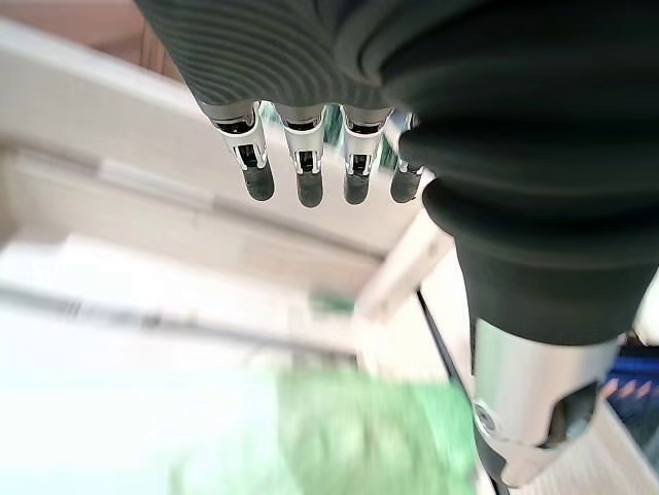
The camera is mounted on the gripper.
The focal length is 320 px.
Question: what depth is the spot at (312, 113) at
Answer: 0.132 m

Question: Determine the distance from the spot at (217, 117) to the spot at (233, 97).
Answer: 0.023 m

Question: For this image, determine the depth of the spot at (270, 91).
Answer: 0.088 m

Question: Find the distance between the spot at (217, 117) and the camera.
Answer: 0.114 m

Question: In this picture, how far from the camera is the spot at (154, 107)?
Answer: 0.240 m

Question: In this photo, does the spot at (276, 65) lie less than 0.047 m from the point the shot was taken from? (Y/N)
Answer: N

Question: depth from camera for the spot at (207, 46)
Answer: 0.074 m

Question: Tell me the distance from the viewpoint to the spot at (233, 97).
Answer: 0.095 m

